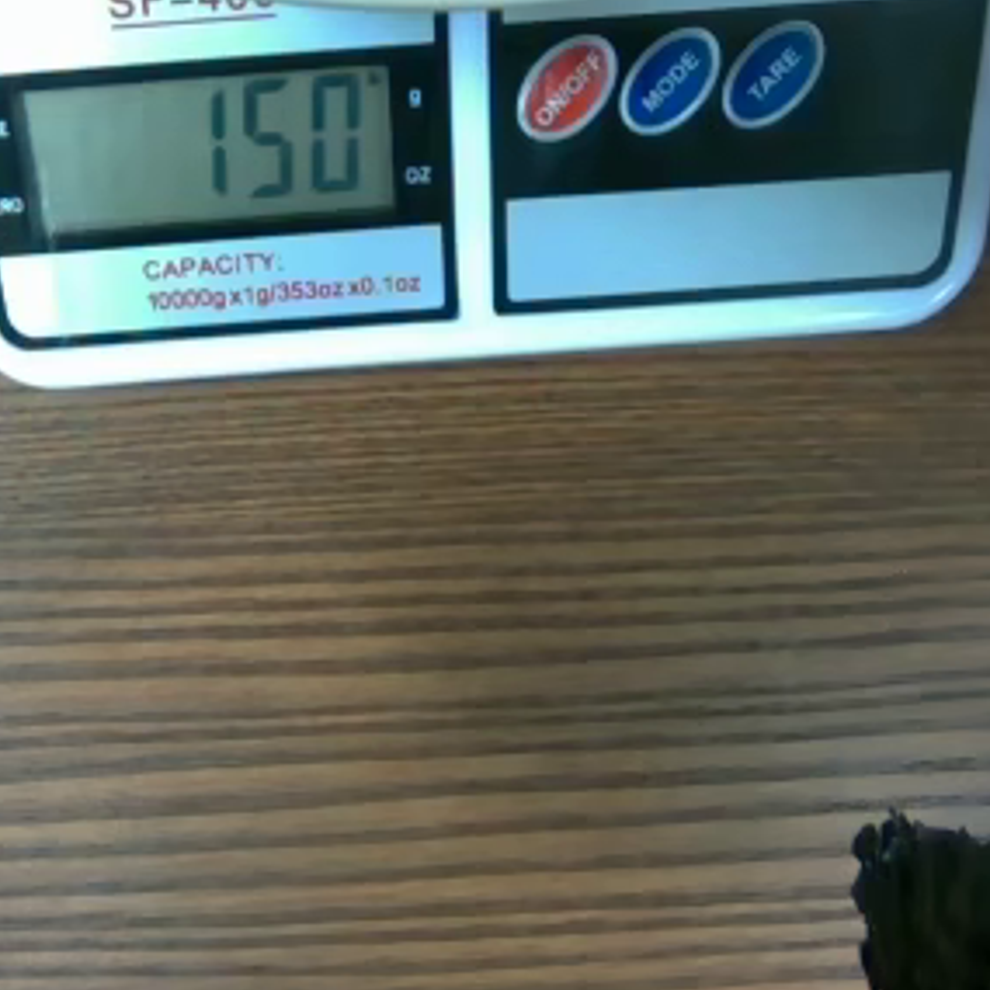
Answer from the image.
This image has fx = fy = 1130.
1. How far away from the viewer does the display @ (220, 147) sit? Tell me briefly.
The display @ (220, 147) sits 15.8 cm from the camera.
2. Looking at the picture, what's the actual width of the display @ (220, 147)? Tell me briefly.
From the image, the width of the display @ (220, 147) is estimated at 2.0 cm.
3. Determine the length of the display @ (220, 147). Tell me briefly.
Physically, the display @ (220, 147) is about 5.1 cm in length.
